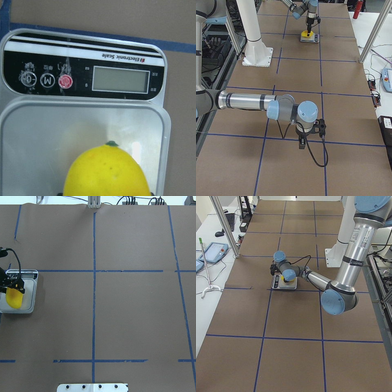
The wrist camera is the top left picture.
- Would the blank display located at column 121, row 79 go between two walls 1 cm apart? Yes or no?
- no
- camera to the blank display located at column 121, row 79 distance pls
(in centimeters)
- approx. 18.2 cm
